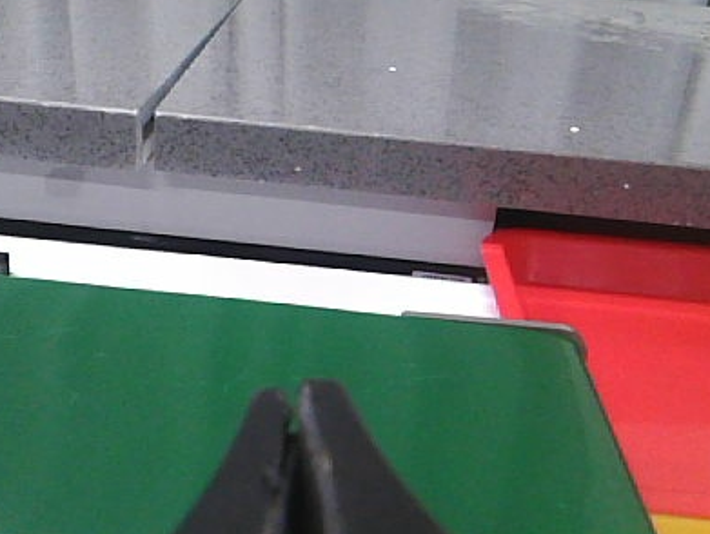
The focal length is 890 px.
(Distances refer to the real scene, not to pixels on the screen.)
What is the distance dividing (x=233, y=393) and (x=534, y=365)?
0.404 feet

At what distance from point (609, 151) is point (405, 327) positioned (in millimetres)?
224

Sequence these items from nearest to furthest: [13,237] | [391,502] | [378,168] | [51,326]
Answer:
[391,502] < [51,326] < [378,168] < [13,237]

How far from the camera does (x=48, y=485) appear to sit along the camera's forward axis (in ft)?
0.909

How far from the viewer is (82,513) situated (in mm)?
269

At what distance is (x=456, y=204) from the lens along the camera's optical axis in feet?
1.822

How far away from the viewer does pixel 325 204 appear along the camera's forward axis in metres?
0.562

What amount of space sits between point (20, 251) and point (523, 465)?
0.367 metres

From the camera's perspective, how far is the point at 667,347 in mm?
531

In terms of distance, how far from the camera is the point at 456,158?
0.532m

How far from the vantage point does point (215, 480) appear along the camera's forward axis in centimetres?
8.9

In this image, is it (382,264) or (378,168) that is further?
(382,264)

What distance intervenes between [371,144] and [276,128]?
0.057 metres

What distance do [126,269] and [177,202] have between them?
5.4 centimetres

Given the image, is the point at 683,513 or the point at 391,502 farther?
the point at 683,513

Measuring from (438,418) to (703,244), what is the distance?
12.12 inches

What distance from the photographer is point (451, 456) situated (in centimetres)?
31.3

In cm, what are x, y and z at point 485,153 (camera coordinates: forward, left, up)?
(53.0, -7.7, 6.7)

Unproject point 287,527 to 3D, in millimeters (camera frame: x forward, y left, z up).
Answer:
(84, 6, -24)

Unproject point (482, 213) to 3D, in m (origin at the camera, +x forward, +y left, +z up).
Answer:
(0.559, -0.078, 0.033)

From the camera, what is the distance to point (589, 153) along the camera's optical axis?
53.4 cm

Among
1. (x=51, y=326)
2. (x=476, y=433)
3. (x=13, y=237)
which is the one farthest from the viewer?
(x=13, y=237)

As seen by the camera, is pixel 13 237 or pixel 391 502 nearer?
pixel 391 502
